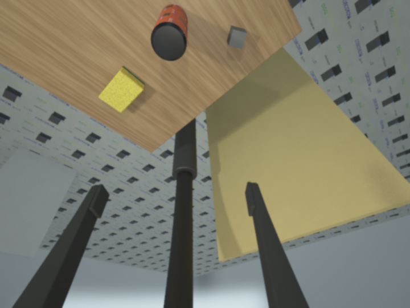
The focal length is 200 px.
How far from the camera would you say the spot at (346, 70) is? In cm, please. about 141.4 centimeters
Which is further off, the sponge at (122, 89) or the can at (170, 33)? the sponge
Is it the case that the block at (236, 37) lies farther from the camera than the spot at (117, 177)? nope
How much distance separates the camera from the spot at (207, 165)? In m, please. about 2.083 meters
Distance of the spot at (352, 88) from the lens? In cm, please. about 151.8 centimeters
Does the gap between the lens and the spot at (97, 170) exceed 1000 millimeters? yep
